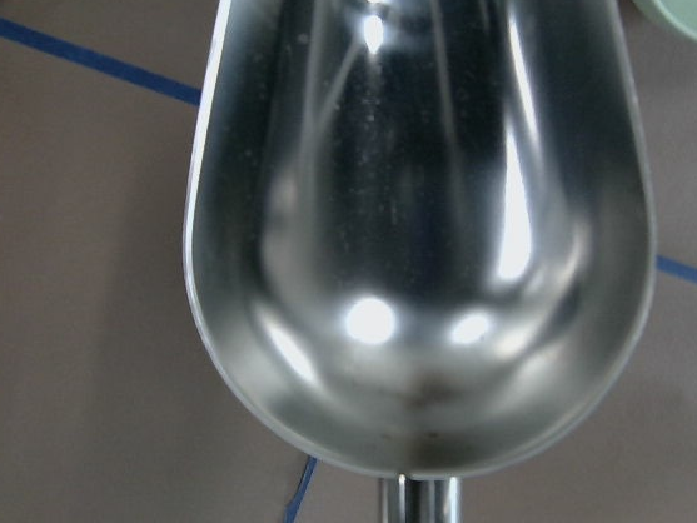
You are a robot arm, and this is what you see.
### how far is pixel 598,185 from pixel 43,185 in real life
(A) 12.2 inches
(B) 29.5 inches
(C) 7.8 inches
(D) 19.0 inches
(A) 12.2 inches

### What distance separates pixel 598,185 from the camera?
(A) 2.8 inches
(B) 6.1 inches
(B) 6.1 inches

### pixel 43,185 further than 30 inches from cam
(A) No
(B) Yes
(A) No

